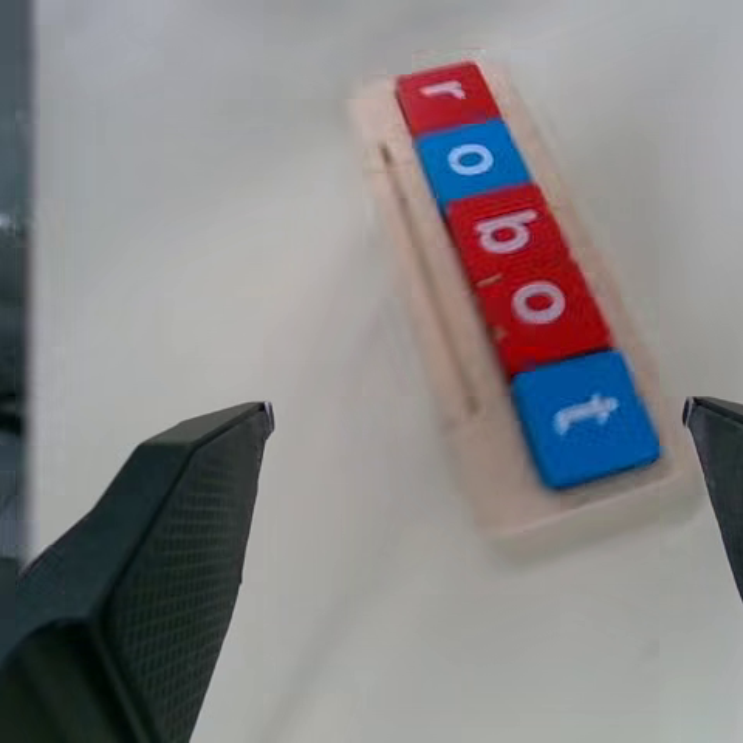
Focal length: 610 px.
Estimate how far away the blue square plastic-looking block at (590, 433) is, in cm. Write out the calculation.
Physical size ≈ 2.6 cm
Edge pixels: (566, 361), (604, 474)
Apparent size = √((604 − 566)² + (474 − 361)²) = 119 px
Distance = focal length × physical size ÷ apparent size = 610 × 2.6 ÷ 119 = 13.3 cm
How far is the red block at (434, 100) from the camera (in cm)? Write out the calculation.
Physical size ≈ 2.7 cm
Edge pixels: (401, 108), (487, 88)
Apparent size = √((487 − 401)² + (108 − 88)²) = 88 px
Distance = focal length × physical size ÷ apparent size = 610 × 2.7 ÷ 88 = 18.7 cm
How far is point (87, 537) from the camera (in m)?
0.061
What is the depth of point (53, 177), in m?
0.231
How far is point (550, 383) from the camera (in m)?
0.137
